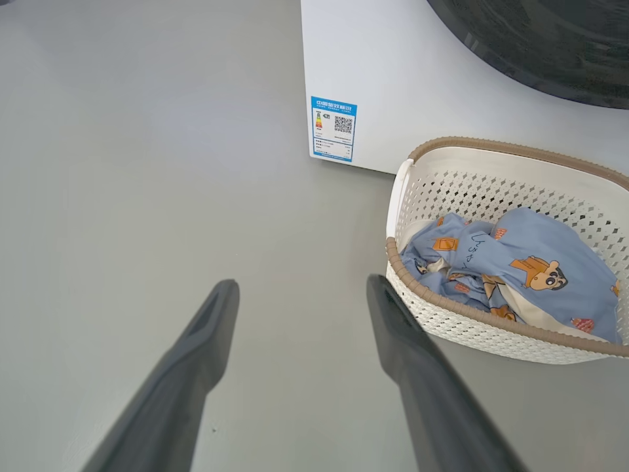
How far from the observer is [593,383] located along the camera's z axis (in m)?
0.36

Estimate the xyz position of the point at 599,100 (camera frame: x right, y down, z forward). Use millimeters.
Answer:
(261, -124, 284)

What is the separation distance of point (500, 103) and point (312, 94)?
22.3cm

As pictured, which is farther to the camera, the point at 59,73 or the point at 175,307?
the point at 59,73

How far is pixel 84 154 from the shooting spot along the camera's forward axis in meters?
0.56

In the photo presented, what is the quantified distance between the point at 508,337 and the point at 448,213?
19.0 centimetres

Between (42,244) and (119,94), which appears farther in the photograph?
(119,94)

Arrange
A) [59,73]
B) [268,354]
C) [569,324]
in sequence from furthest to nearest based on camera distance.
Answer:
[59,73]
[268,354]
[569,324]

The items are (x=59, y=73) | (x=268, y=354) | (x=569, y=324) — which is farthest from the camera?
(x=59, y=73)

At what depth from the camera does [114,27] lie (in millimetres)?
781

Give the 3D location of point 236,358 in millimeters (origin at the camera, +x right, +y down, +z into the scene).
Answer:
(-93, 146, 385)

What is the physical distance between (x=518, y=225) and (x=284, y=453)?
1.149 feet

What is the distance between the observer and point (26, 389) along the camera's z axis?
36.8 cm

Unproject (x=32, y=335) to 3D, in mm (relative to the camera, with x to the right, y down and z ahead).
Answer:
(-363, 128, 400)

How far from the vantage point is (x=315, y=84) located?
401 millimetres

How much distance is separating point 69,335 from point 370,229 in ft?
1.38

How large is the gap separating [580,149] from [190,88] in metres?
0.66

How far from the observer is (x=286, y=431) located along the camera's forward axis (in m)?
0.35

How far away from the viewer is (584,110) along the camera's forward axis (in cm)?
33.0

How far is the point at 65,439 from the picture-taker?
34.2cm

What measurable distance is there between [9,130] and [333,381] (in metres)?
0.76

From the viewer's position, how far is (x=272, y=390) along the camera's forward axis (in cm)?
36.8

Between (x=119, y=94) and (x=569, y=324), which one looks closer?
(x=569, y=324)
